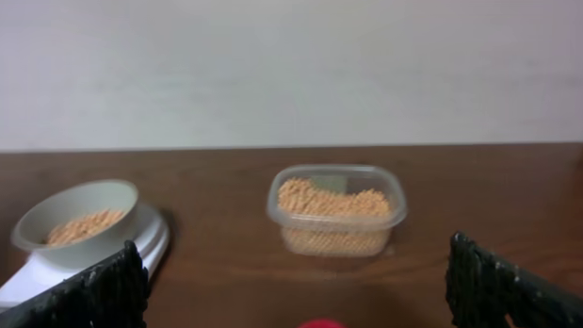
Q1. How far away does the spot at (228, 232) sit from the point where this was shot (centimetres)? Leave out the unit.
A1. 42.4

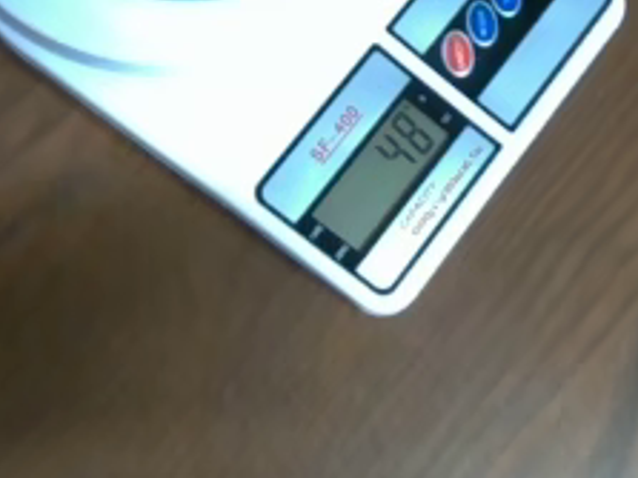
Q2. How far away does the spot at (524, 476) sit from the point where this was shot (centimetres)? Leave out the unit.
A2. 30.5

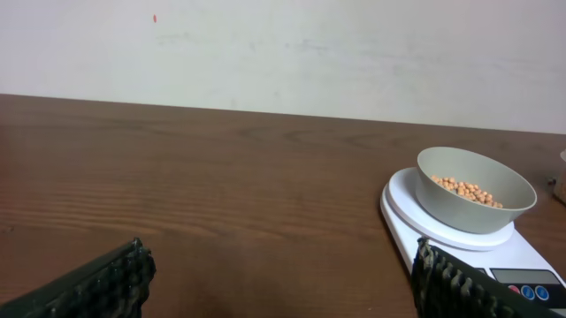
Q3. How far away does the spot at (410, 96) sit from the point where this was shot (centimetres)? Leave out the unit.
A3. 61.5

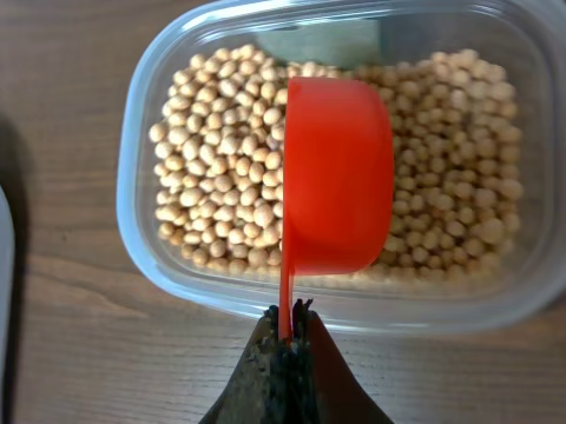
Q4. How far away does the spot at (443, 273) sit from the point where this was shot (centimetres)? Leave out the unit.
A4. 14.0

